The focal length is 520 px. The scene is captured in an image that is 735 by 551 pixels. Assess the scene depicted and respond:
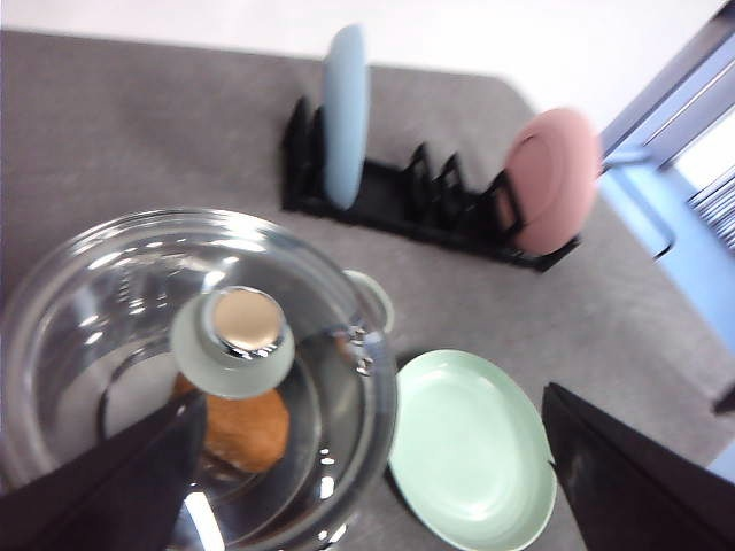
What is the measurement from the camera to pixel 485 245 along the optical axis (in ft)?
2.386

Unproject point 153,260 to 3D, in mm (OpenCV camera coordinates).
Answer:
(-164, -11, 375)

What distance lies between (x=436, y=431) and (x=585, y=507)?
1.481 feet

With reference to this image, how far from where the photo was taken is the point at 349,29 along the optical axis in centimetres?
53.2

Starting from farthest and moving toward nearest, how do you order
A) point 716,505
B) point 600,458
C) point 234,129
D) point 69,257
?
1. point 234,129
2. point 69,257
3. point 600,458
4. point 716,505

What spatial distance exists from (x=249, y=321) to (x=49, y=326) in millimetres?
128

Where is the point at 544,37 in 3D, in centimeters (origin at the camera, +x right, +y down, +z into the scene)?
(33.1, -48.4, 106.8)

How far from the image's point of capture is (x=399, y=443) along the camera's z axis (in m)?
0.514

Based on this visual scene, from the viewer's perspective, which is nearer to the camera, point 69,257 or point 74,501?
point 74,501

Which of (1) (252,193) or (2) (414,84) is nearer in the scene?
(1) (252,193)

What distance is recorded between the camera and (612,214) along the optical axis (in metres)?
0.997

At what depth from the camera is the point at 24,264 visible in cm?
45.1

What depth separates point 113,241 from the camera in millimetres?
346

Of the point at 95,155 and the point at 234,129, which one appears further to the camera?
the point at 234,129

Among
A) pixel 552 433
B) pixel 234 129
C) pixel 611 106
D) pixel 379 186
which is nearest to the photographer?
pixel 552 433

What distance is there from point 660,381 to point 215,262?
0.665 metres

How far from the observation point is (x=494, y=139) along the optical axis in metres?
0.955

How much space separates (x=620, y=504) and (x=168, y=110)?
66.1 cm

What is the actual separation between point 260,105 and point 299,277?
1.301 ft

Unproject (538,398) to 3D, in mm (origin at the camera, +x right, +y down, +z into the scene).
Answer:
(190, 151, 637)

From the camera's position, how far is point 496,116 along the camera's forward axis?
3.318 feet

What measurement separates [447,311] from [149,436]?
566 millimetres

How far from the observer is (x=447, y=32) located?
0.932 meters
